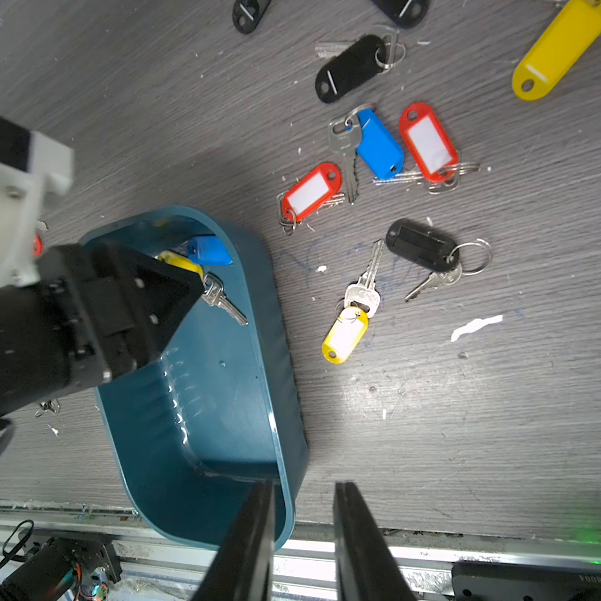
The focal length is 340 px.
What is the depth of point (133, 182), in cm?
31.4
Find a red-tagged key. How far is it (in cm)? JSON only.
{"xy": [423, 133], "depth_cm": 21.1}
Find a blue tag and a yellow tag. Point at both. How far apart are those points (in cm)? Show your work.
Blue tag: pixel (379, 149), depth ≈ 22.0 cm
Yellow tag: pixel (577, 26), depth ≈ 17.3 cm
Gap across the image ≈ 10.0 cm
Depth gap = 22.0 - 17.3 = 4.7 cm
Straight-line distance = √(gap across the image² + depth gap²) = √(10.0² + 4.7²) = 11.0 cm
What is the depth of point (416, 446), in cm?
26.2
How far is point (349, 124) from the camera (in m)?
0.22
